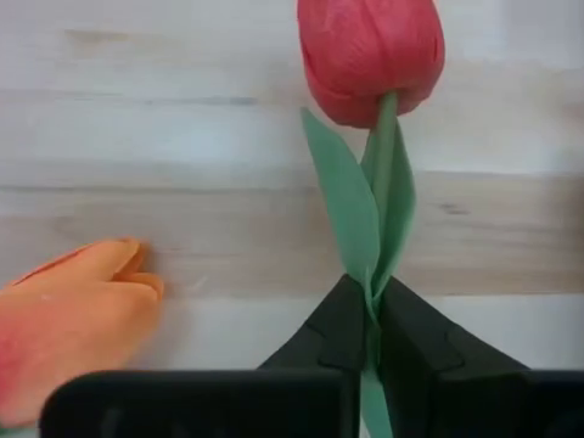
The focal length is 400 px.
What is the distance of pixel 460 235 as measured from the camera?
0.426ft

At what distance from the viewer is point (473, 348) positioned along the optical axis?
0.062 m

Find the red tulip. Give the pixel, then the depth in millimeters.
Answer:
(370,50), 83 millimeters

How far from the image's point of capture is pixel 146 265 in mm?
126

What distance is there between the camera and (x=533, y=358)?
0.126 meters

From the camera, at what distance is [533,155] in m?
0.134

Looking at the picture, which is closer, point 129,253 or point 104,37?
point 129,253

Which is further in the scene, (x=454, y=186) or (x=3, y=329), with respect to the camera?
(x=454, y=186)

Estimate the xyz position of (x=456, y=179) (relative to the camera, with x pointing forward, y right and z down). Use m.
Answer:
(0.132, 0.057, -0.014)

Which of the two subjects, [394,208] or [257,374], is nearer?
[257,374]

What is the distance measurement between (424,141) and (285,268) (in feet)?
0.211

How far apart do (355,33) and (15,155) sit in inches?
4.33

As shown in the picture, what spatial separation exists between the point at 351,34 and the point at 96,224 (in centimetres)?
9.4

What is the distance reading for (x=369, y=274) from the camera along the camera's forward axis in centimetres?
9.2

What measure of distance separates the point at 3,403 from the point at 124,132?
7.9 centimetres

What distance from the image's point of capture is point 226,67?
13.4 cm

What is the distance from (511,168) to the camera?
133 millimetres

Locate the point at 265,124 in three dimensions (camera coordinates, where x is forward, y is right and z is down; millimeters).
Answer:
(132, -8, -31)
